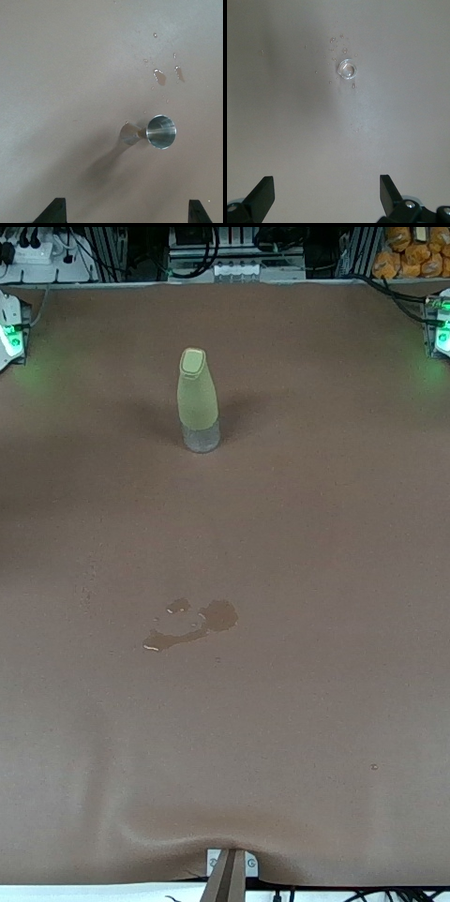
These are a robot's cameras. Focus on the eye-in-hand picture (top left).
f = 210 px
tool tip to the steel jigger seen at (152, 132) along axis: 0.151 meters.
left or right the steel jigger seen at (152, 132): Right.
